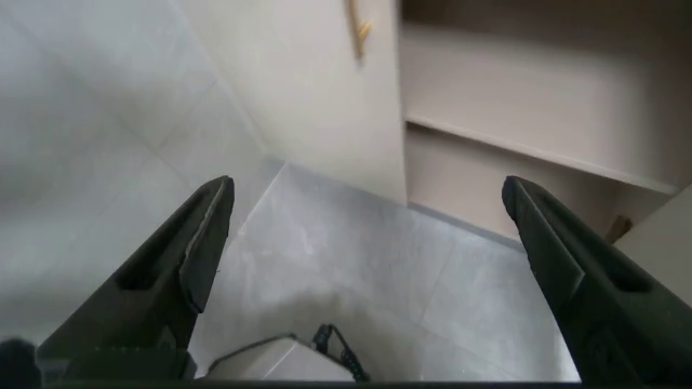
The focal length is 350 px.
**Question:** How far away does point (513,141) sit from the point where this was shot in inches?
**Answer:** approximately 20.4 inches

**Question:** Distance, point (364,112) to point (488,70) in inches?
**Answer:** approximately 8.4 inches

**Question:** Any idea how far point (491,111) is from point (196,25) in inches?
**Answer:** approximately 20.3 inches

